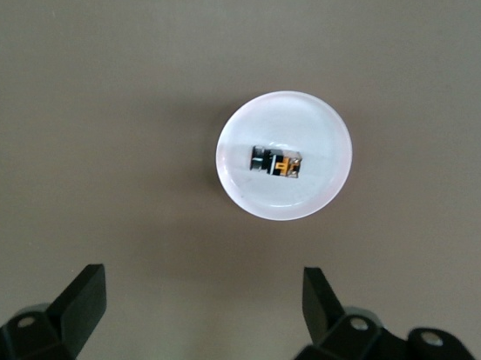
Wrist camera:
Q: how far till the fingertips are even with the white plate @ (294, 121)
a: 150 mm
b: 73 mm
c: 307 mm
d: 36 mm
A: c
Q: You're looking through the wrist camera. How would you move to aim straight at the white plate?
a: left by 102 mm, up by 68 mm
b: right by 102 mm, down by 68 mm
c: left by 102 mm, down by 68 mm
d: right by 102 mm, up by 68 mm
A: d
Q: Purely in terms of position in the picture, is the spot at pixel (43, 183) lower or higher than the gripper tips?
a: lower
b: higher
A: b
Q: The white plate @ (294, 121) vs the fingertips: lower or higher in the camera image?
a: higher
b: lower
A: a
